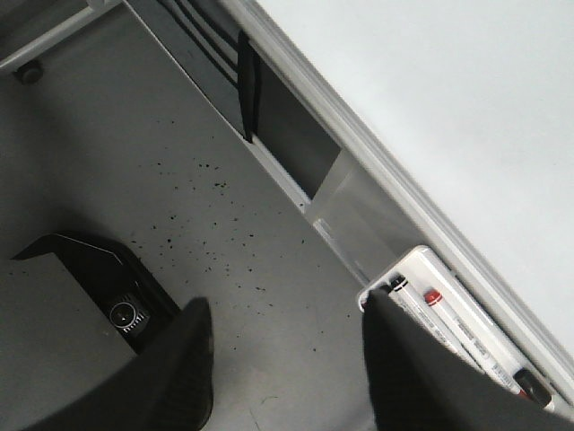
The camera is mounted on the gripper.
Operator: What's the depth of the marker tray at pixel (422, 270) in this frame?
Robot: Roughly 405 mm
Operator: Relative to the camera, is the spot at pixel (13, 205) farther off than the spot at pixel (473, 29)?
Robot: Yes
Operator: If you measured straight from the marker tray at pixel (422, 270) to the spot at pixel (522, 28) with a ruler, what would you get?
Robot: Roughly 249 mm
